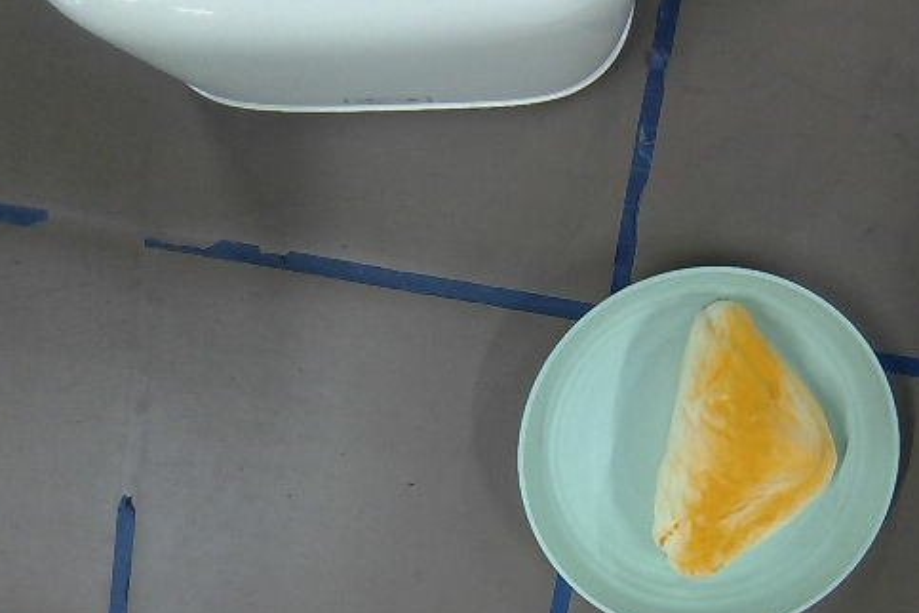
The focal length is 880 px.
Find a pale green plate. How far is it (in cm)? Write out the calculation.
Location: (596, 421)
Endpoints: (537, 538), (879, 367)
Apparent size = √((879 - 537)² + (538 - 367)²) = 382 px
True size ≈ 20.0 cm
Distance from the camera = focal length · true size / apparent size = 880 · 20.0 / 382 = 46.1 cm
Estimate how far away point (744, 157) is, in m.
0.457
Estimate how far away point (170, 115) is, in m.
0.451
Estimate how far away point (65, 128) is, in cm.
45.2
